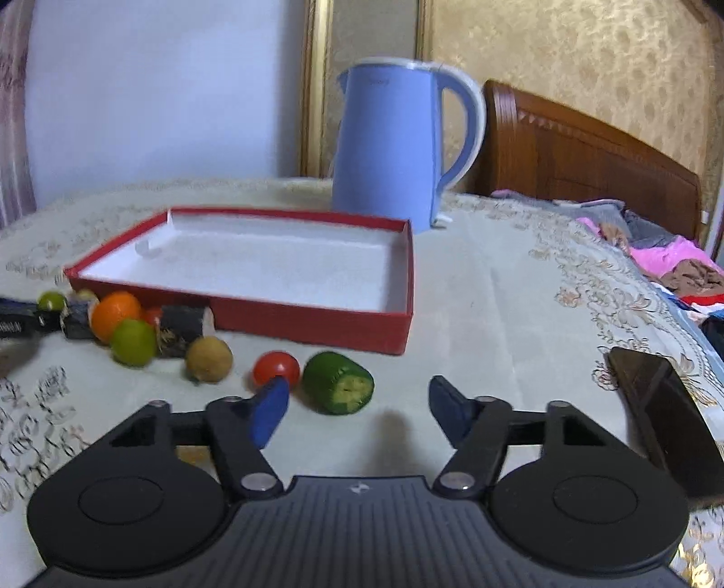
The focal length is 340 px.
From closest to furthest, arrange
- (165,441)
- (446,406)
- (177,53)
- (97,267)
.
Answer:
(165,441) < (446,406) < (97,267) < (177,53)

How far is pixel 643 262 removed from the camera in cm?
83.4

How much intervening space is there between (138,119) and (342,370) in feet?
4.183

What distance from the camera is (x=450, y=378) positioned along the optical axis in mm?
208

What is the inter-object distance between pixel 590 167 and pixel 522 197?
0.442 meters

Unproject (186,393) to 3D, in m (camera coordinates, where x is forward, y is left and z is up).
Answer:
(0.178, 0.103, -0.054)

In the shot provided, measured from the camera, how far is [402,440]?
0.166 m

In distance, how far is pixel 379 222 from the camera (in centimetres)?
36.9

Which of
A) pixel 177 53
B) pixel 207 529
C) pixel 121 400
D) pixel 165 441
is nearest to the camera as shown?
pixel 207 529

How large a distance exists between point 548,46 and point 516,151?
1.773 feet

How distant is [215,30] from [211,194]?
0.771 m

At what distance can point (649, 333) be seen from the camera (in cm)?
26.0

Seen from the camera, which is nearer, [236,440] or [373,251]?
[236,440]

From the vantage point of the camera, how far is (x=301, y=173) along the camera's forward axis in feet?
3.368

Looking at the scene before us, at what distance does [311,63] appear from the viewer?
2.739 feet

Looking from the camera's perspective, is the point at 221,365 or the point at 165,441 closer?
the point at 165,441

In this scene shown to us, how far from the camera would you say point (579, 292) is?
321mm

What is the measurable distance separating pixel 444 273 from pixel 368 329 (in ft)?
0.506

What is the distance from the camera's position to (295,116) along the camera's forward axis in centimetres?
100.4

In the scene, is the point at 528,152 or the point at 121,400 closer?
the point at 121,400

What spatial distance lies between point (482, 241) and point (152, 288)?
388 mm

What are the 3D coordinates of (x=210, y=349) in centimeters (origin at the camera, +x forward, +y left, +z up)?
(18.6, 8.8, -2.8)

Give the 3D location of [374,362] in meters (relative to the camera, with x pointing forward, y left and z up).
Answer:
(0.220, -0.010, -0.040)
